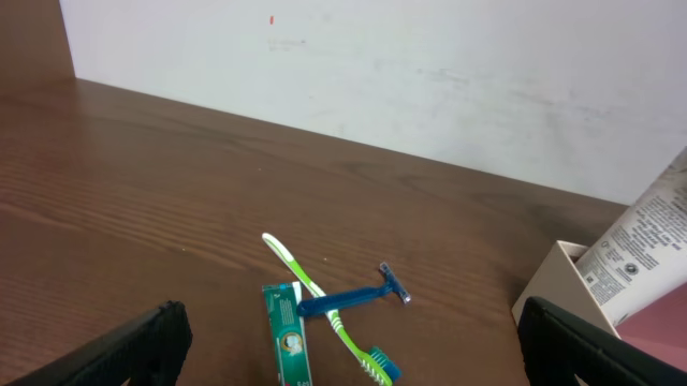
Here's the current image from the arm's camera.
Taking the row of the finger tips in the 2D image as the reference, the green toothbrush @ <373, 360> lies below it.
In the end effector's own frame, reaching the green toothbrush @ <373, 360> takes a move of 20 mm right, 154 mm down and 107 mm forward.
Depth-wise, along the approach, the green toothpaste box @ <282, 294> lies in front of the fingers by 155 mm.
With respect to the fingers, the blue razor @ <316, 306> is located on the left.
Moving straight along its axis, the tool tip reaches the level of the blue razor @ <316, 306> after 145 mm.
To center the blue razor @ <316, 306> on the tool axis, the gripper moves 24 mm left and 136 mm down.
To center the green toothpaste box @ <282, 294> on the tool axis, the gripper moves 53 mm left and 133 mm down.
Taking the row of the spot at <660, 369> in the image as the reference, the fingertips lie above it.
